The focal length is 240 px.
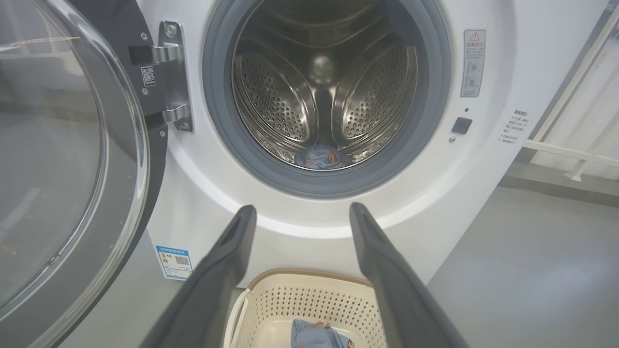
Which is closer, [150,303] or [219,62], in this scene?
[219,62]

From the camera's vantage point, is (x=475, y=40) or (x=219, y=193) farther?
(x=219, y=193)

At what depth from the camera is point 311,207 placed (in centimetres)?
42.7

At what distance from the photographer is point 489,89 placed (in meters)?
0.312

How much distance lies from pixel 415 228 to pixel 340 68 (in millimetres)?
410

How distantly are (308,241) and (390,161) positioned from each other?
207 millimetres

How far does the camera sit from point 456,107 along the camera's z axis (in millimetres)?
328

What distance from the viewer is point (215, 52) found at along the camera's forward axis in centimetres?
29.9

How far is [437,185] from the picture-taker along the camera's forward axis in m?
0.387

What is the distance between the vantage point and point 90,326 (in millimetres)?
440

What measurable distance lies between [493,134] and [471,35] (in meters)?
0.138

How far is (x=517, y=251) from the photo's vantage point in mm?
801

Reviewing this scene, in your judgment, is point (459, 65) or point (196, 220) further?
point (196, 220)

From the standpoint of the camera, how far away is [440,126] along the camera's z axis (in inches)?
13.59

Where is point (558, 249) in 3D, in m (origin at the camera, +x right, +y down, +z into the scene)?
(0.940, 0.310, 0.836)

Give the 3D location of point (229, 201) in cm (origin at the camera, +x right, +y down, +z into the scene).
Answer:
(-13.6, 6.1, 41.5)

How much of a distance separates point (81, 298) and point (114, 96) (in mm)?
150
